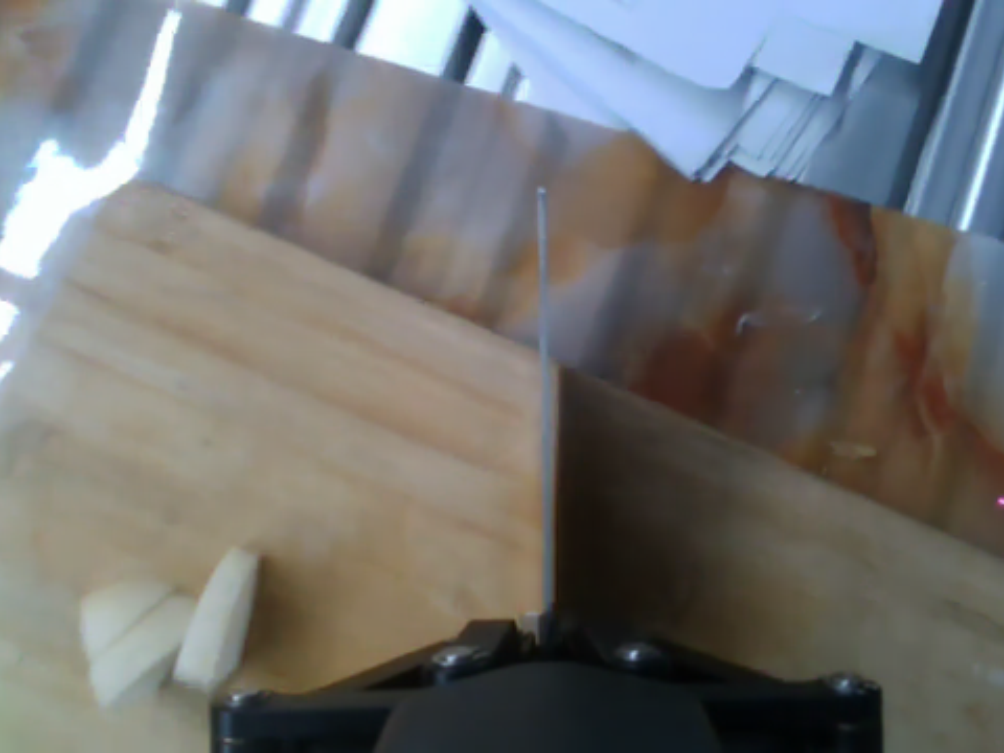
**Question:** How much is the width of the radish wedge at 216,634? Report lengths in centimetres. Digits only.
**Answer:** 1.5

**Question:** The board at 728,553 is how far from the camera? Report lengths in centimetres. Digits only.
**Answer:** 28.7

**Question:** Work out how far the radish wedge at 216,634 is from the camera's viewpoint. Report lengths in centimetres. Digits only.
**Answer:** 25.6

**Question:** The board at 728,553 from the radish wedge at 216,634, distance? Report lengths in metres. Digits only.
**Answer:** 0.148

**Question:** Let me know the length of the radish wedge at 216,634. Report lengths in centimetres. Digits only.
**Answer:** 3.9

